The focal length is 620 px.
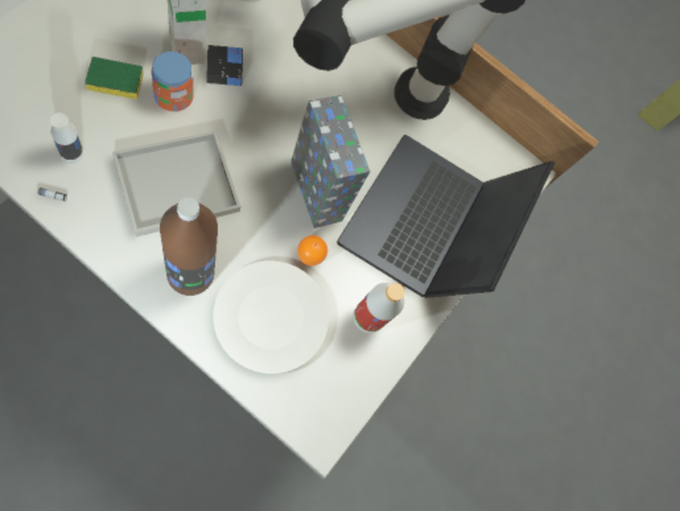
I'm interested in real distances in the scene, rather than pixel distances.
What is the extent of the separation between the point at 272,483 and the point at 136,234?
2.722 feet

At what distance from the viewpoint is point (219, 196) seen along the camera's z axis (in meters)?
1.221

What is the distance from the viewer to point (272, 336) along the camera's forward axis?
3.771 feet

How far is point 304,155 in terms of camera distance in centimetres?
118.1

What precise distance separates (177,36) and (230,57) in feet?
0.417

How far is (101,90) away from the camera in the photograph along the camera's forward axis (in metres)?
1.234

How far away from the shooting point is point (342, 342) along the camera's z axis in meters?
1.178

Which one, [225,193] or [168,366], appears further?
[168,366]

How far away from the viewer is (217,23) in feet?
4.459

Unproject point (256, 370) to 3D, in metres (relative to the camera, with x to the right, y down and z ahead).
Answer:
(-0.150, 0.207, 1.110)

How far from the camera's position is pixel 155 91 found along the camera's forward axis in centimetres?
122.1

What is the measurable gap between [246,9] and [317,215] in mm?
543

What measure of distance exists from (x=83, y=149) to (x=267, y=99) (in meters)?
0.388

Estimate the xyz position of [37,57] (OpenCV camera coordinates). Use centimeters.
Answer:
(-61.4, -40.2, 124.0)

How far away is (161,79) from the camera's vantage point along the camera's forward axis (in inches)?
46.04

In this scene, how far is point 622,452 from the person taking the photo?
6.148ft

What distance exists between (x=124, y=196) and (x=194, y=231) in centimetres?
32.6

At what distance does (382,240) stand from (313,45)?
409 mm

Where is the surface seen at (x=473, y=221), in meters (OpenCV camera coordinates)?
(0.275, -0.071, 1.275)
